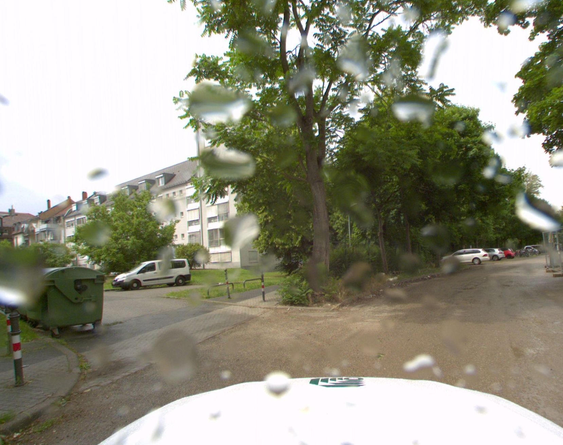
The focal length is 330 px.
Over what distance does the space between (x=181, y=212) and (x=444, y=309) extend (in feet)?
151

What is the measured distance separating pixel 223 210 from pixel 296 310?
3572 cm

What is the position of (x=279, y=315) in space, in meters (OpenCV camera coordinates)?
(-0.02, 2.40, 8.53)

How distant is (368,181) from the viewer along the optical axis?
14.6 metres

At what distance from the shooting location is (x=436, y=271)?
18211 mm

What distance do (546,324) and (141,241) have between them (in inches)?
1183

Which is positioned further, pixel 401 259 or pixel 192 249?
pixel 192 249

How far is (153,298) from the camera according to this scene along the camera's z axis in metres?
14.8

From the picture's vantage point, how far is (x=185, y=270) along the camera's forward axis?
82.7 feet

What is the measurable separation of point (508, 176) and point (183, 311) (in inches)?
790

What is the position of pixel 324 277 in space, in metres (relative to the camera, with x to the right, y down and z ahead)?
(1.30, 1.62, 9.59)

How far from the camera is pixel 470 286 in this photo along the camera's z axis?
37.5ft

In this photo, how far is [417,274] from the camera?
1612 cm

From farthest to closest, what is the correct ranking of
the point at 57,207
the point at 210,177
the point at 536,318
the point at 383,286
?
the point at 57,207 > the point at 383,286 > the point at 210,177 > the point at 536,318

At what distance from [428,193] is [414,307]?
1130 centimetres

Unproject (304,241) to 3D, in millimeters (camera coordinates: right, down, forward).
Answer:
(1867, 1489, 25625)

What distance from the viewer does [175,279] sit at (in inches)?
969

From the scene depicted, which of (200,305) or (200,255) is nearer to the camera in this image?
(200,305)

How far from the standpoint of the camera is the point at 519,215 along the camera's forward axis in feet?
154

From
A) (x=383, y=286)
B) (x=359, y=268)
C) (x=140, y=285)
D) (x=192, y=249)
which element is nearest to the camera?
(x=383, y=286)

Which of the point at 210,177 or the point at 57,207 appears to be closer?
the point at 210,177

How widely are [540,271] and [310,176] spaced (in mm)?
13302

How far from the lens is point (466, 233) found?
34.6 metres
